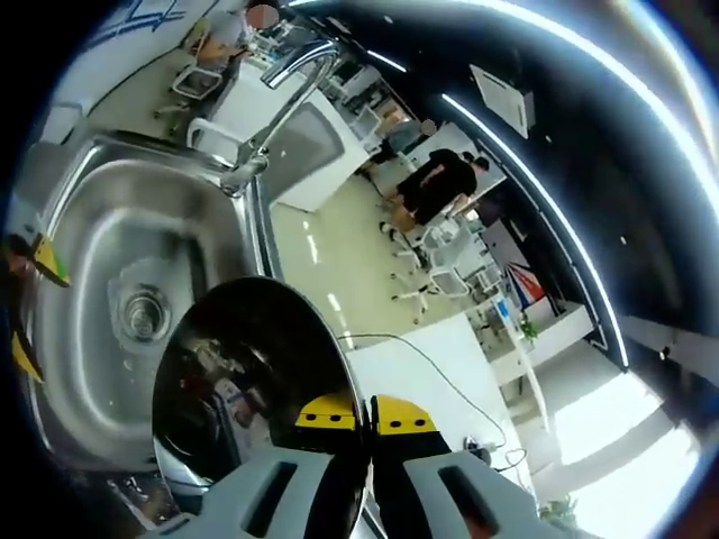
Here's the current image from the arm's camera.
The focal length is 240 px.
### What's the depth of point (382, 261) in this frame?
265.4 centimetres

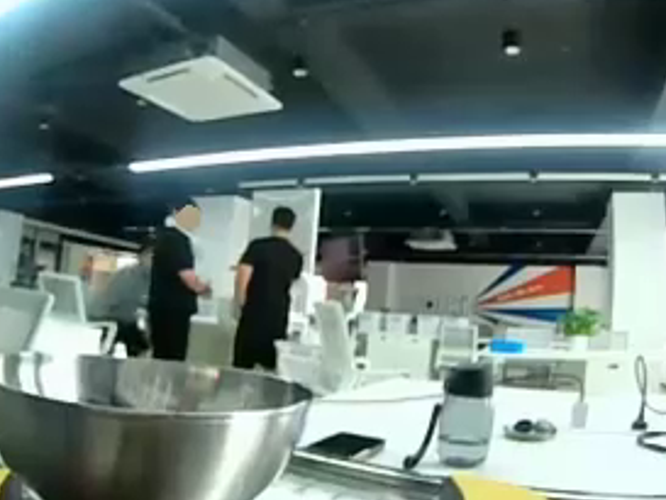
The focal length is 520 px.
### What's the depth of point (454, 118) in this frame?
394.0 centimetres

